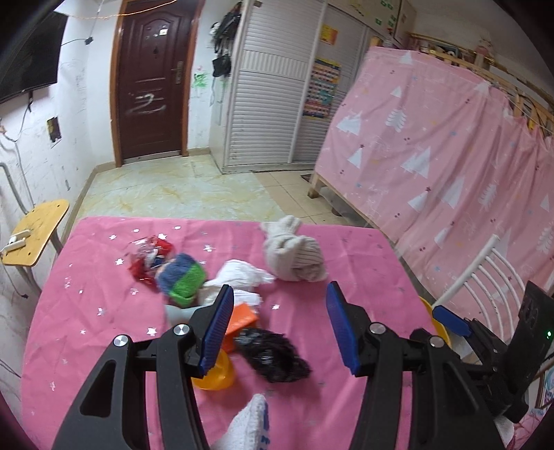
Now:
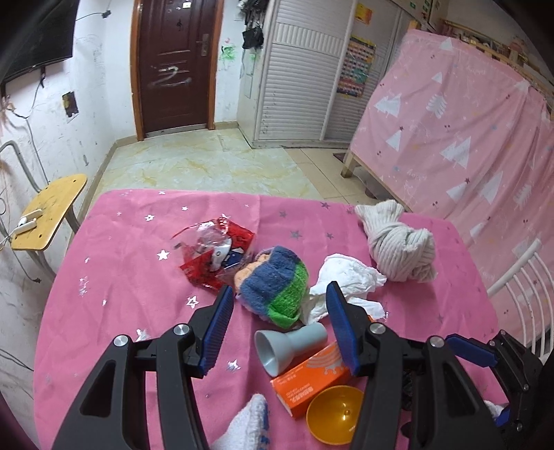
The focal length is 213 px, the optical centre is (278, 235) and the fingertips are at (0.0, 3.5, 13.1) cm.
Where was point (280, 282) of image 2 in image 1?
[178, 274]
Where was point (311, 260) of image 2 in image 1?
[215, 265]
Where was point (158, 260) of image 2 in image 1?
[116, 265]
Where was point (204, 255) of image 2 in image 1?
[140, 259]
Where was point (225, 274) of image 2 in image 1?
[152, 271]
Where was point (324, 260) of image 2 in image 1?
[224, 264]
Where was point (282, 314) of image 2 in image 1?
[179, 295]
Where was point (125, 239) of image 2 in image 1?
[96, 251]
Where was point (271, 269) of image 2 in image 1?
[174, 266]
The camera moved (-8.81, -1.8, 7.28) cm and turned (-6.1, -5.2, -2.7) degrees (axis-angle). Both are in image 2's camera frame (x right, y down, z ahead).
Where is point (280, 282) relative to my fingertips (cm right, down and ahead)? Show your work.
Match in image 1: (178, 274)
Lens distortion: too large to triangulate
Depth: about 14.2 cm
Right of the camera = (x - centre x) * depth / focal length = (280 - 278) * 14.2 / 213 = 0.1 cm
Down from the camera = (y - centre y) * depth / focal length = (282 - 235) * 14.2 / 213 = 3.1 cm
Offset = (right, down, depth) - fingertips = (0.1, 3.1, 14.2) - (0.0, 3.5, 13.1) = (0.1, -0.4, 1.1) cm
Between the fingers? maybe
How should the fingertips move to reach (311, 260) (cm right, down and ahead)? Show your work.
Match in image 1: (215, 265)
Lens distortion: small
With the camera's turn undone = (215, 265) rotated by (6.1, 5.2, 2.7) degrees = (235, 239)
Parallax in x = 235 - 311 = -76 px
Pixels from centre = 235 - 278 = -43 px
Depth = (focal length * move right - pixels from centre * move ahead) / parallax = (213 * (-8.81) - (-43) * 7.28) / (-76) = (-1876.53 - (-313.04)) / (-76) = -1563.49 / (-76) = 20.6 cm
Right of the camera = (x - centre x) * depth / focal length = (311 - 278) * 20.6 / 213 = 3.2 cm
Down from the camera = (y - centre y) * depth / focal length = (260 - 235) * 20.6 / 213 = 2.4 cm
Offset = (right, down, depth) - fingertips = (3.2, 2.4, 20.6) - (0.0, 3.5, 13.1) = (3.2, -1.1, 7.5) cm
Between the fingers? no
